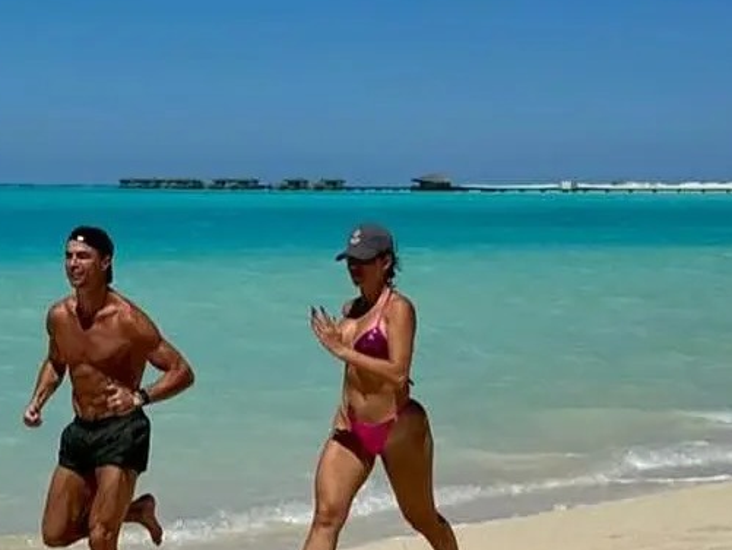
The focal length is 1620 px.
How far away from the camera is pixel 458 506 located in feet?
37.5

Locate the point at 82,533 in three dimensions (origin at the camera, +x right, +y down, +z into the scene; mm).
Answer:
(-1209, 1103, 6804)

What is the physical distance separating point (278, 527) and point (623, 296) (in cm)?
2348

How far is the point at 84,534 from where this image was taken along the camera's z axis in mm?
6850

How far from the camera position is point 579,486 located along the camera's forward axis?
12.2 metres

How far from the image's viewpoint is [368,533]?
403 inches

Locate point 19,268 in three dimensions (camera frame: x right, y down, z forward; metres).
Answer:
(-9.95, -0.23, 46.09)

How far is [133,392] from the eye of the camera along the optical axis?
678 cm

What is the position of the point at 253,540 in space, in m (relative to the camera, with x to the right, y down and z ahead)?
(-0.70, 1.66, 10.08)

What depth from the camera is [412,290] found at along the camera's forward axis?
115ft

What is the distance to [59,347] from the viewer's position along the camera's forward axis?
6769 mm

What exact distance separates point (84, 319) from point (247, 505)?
4.58 meters

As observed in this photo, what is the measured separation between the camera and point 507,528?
9.94 m

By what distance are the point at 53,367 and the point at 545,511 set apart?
5147mm

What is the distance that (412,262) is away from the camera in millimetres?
49381
